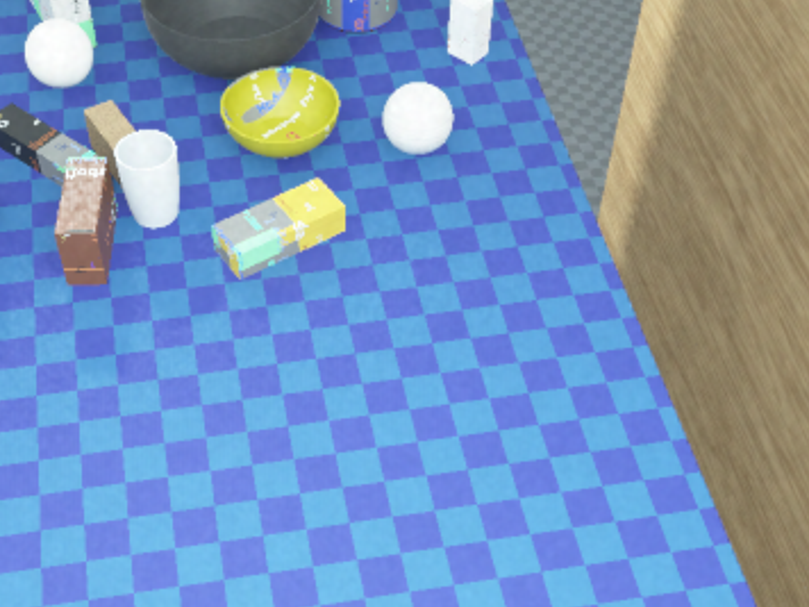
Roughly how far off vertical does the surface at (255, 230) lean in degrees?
89
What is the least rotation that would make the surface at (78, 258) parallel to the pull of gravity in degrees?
0
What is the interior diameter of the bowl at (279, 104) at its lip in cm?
9
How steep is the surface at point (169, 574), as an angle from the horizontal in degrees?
0
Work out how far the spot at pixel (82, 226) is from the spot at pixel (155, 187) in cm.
7
